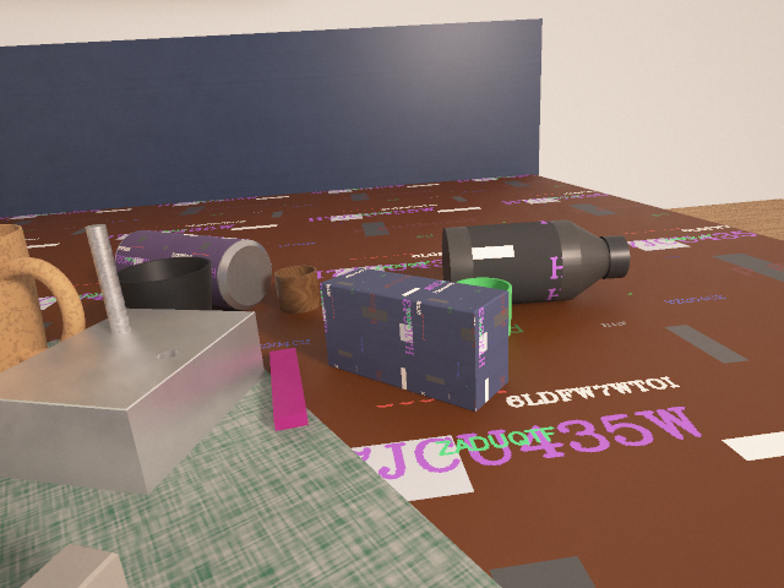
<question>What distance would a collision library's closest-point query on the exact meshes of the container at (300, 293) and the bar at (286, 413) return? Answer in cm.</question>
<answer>7.8</answer>
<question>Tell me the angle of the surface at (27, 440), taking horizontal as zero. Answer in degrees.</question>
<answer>90</answer>
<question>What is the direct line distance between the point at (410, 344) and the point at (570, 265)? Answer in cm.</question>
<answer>14.5</answer>
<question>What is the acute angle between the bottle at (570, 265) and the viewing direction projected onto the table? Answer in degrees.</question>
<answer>90</answer>
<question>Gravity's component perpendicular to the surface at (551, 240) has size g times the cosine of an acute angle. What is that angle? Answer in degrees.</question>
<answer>45</answer>
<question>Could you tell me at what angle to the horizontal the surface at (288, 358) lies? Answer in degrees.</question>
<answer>0</answer>
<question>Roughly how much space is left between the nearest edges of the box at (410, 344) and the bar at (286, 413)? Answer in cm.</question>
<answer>1.7</answer>
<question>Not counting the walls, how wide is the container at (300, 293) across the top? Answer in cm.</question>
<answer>2.8</answer>
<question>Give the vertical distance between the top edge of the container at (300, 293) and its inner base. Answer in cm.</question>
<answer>2.6</answer>
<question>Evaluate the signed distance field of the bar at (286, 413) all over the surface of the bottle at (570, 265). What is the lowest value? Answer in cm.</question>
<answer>10.9</answer>
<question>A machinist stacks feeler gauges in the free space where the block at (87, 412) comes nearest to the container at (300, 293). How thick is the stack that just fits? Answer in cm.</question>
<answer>9.3</answer>
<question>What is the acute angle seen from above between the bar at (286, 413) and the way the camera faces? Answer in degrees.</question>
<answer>13</answer>
